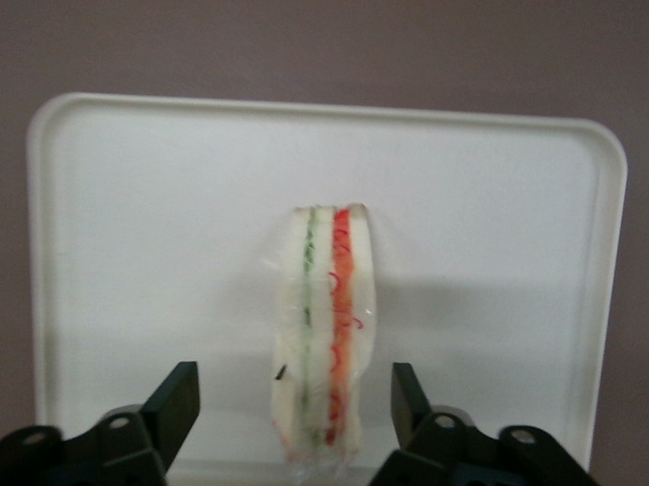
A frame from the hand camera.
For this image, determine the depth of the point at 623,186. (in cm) 26.2 centimetres
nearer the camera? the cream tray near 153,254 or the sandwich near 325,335 the sandwich
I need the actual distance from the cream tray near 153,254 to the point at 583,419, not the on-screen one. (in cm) 32.2 centimetres
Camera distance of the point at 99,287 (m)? 0.264 metres
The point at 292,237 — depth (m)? 0.244 metres
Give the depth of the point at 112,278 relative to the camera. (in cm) 26.4 centimetres
